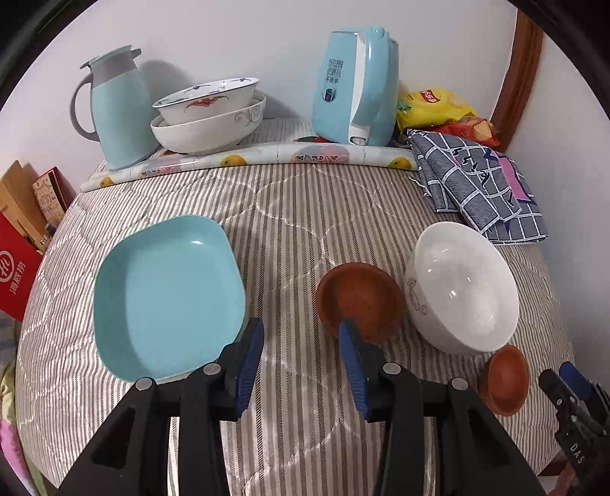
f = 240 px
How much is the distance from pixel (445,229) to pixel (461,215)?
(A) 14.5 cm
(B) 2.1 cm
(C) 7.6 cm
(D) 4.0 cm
(A)
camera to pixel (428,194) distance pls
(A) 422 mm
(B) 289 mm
(B)
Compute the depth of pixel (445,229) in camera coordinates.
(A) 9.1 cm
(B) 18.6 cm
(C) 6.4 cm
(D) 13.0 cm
(B)
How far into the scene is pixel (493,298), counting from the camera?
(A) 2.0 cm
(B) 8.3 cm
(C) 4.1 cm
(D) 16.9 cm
(D)
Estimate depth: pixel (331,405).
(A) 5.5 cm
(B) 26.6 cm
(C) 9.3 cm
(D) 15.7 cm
(D)
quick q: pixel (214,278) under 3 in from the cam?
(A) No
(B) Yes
(A)
